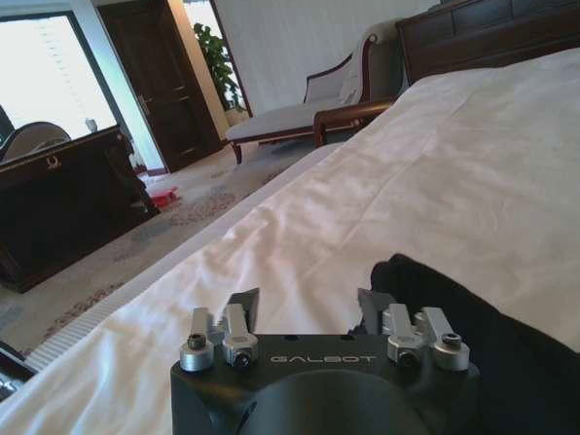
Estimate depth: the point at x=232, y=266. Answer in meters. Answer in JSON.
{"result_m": 0.555}
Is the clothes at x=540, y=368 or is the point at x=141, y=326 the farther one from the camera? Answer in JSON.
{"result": "point at x=141, y=326"}
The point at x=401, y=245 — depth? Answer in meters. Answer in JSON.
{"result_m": 0.462}
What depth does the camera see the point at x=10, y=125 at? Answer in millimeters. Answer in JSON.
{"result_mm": 3750}
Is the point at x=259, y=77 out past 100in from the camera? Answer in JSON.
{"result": true}
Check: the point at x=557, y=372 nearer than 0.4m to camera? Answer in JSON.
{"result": true}
